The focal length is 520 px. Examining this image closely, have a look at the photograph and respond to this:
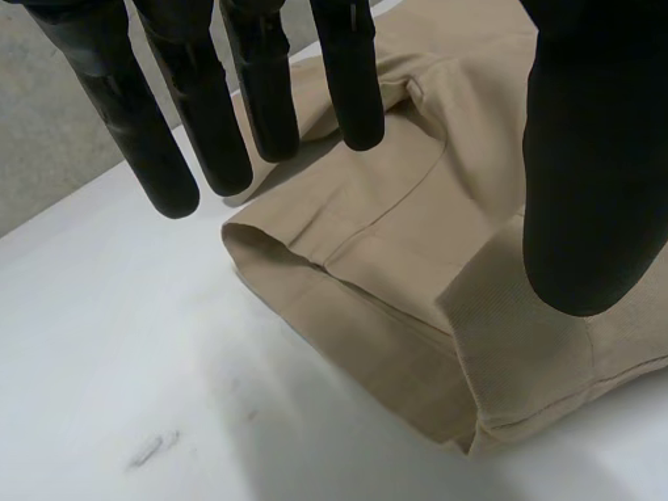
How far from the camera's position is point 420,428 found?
178 millimetres

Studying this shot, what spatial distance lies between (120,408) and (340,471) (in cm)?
14.0

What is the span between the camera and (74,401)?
28.6 centimetres

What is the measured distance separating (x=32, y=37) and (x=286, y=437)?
0.643 m

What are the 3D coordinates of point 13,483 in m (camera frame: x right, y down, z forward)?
(-0.159, 0.116, 0.253)

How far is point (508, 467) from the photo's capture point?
6.15 inches

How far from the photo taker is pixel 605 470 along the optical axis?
0.475 ft

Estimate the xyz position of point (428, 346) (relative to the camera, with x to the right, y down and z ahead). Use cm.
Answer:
(3.8, 3.9, 20.5)

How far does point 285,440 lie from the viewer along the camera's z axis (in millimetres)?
201

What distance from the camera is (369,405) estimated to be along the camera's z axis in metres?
0.196

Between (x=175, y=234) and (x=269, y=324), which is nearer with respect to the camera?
(x=269, y=324)

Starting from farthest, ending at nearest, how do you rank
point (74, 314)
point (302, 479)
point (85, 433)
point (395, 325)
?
point (74, 314)
point (85, 433)
point (395, 325)
point (302, 479)

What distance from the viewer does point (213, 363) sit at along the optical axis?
259 mm

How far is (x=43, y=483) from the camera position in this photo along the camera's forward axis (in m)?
0.243

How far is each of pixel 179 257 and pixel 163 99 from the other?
418 millimetres

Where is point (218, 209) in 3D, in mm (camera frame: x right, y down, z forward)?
(-93, -33, 417)

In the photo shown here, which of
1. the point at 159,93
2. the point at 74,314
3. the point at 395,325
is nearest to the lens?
the point at 395,325

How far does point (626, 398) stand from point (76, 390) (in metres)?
0.278

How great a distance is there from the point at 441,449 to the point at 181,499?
0.347ft

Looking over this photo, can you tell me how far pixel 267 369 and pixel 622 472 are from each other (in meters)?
0.149

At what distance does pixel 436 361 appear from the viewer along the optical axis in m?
0.197

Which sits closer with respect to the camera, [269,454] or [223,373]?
[269,454]

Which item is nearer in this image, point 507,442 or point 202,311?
point 507,442
